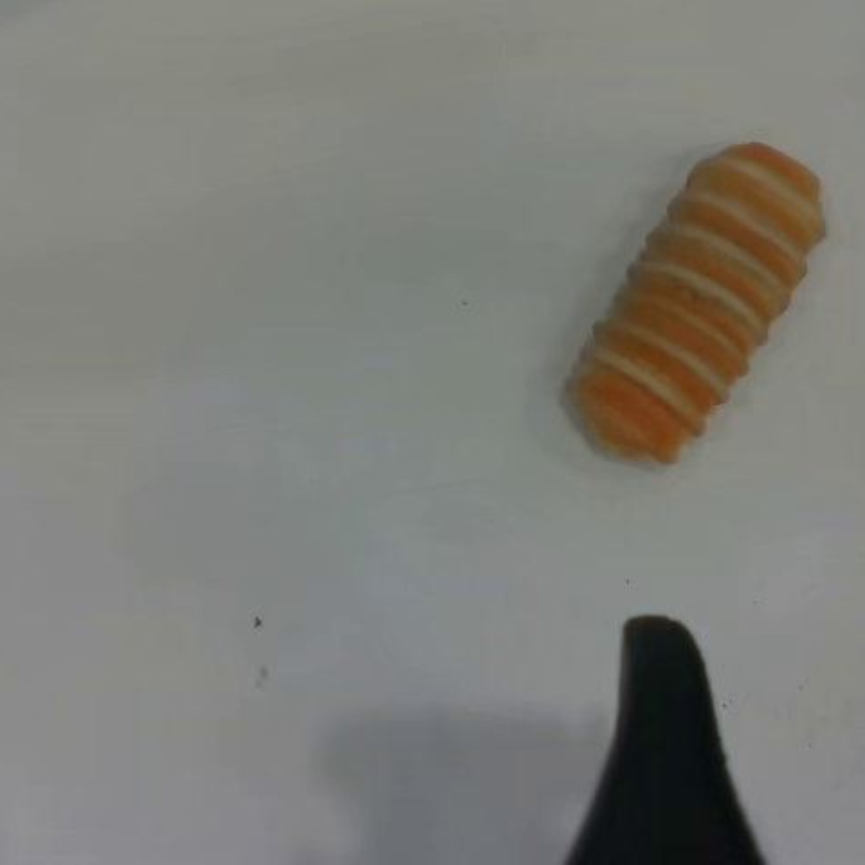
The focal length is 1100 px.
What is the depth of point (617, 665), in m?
0.446
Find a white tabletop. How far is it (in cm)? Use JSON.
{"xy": [173, 361], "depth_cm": 48.6}
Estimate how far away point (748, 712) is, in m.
0.439
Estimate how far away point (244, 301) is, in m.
0.493
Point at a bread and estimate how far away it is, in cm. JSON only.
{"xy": [696, 303], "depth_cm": 44.3}
